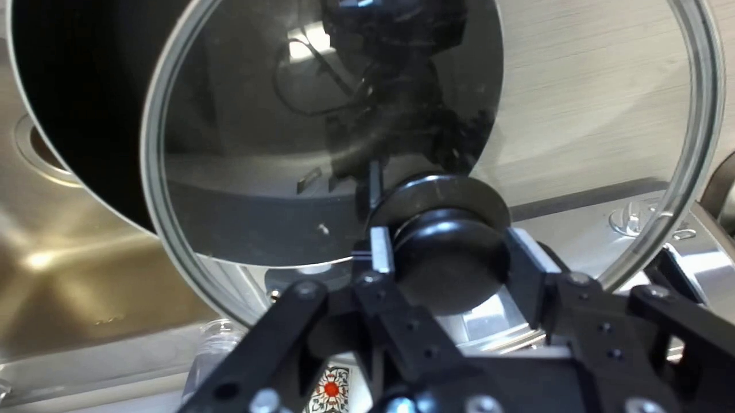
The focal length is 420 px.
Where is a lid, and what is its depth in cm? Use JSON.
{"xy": [554, 99], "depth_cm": 35.7}
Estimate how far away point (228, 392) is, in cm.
8.4
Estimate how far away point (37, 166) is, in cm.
57.7
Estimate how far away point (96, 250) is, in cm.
65.1
